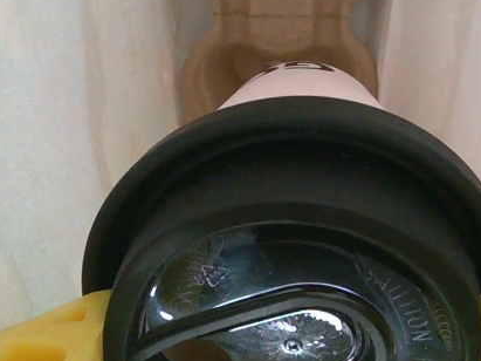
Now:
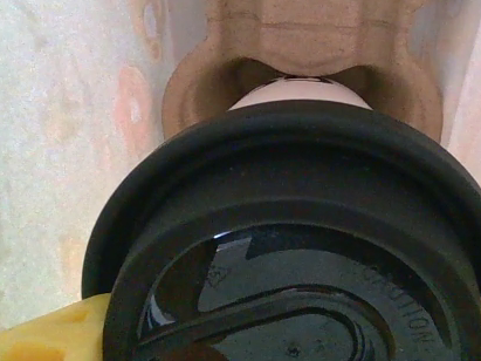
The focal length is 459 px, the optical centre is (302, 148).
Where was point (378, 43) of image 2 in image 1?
[329, 29]
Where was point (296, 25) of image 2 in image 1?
[273, 16]
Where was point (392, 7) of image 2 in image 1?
[336, 2]
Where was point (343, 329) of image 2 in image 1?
moved
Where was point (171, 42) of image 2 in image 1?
[185, 37]
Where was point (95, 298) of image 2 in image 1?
on the gripper
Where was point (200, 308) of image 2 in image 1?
moved
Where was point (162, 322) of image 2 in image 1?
moved
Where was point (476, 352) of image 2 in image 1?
on the gripper
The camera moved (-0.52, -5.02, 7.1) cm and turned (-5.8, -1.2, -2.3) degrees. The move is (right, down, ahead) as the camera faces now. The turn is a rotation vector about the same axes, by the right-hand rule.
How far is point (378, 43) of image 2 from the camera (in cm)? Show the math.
Match in image 1: (329, 29)
Lens distortion: small
With the camera's turn undone = (329, 29) rotated by (5.8, 1.2, 2.3) degrees = (346, -21)
Parallax in y = -21 - 43 = -64 px
Pixels from centre = -21 - 148 = -169 px
Depth = (focal length × move down - pixels from centre × move ahead) / parallax = (459 × (-5.02) - (-169) × 7.1) / (-64) = (-2304.18 - (-1199.9)) / (-64) = -1104.28 / (-64) = 17.3 cm
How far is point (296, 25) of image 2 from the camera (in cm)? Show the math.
Match in image 1: (273, 16)
Lens distortion: small
With the camera's turn undone = (273, 16) rotated by (5.8, 1.2, 2.3) degrees = (288, -37)
Parallax in y = -37 - 25 = -62 px
Pixels from centre = -37 - 148 = -185 px
Depth = (focal length × move down - pixels from centre × move ahead) / parallax = (459 × (-5.02) - (-185) × 7.1) / (-62) = (-2304.18 - (-1313.5)) / (-62) = -990.68 / (-62) = 16.0 cm
